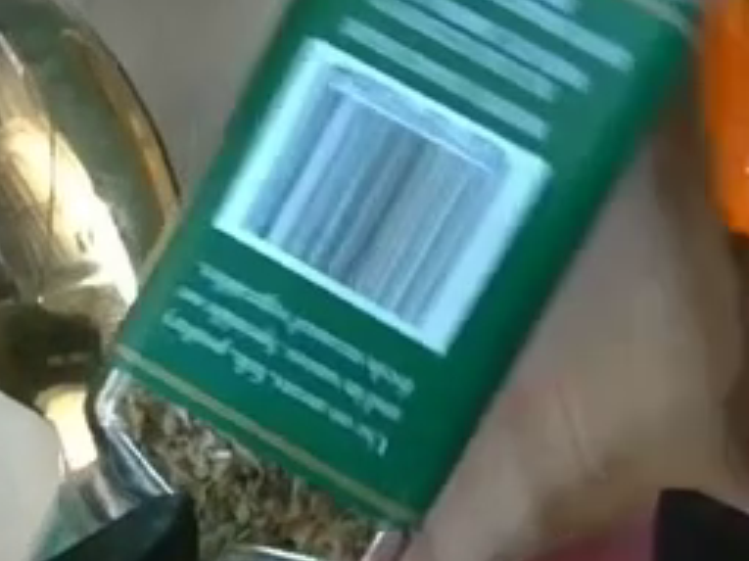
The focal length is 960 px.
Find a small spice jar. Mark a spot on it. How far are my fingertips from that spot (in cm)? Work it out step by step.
Where the fingertips would meet: at (425, 530), depth ≈ 11.0 cm
Small spice jar: at (468, 77), depth ≈ 10.0 cm
Ahead = object depth − fingertip depth = 10.0 − 11.0 = -1.0 cm
Right of the fingertips ≈ 0.4 cm
Down from the fingertips ≈ -4.9 cm
Distance = √(ahead² + right² + down²) = √((-1.0)² + 0.4² + (-4.9)²) = 5.0 cm
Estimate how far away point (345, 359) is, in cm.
10.3
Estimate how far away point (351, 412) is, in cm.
10.4
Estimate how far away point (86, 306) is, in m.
0.122
